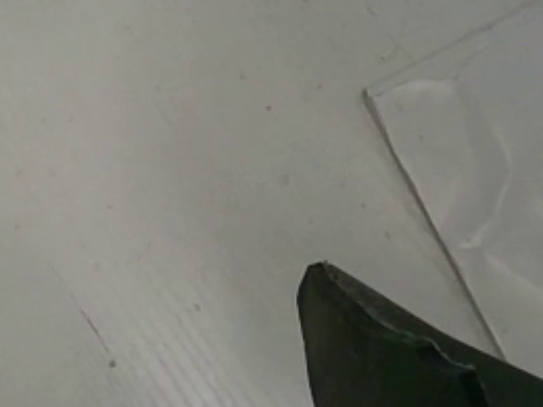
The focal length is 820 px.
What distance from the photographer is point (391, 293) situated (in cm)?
25.5

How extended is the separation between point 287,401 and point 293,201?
0.062 meters

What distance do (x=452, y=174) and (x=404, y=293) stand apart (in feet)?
0.124

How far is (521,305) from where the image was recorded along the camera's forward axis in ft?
0.809

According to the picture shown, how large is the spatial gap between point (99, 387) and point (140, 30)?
0.122 meters

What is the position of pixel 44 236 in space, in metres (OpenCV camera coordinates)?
(-0.079, 0.012, 0.277)

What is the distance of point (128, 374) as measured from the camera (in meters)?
0.267

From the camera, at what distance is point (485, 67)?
254mm

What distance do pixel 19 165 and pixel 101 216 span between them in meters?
0.037

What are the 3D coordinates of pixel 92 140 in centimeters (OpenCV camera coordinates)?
(-6.2, -2.2, 27.7)

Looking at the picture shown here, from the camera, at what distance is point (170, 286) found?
0.267 m

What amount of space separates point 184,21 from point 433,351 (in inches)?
7.61

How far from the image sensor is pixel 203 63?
273mm

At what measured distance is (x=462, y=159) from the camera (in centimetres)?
25.3

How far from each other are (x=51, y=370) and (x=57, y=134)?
0.268 ft

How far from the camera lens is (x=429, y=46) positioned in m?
0.262

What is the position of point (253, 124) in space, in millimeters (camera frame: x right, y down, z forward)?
(-6, -26, 268)

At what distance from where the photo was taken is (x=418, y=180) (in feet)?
0.831
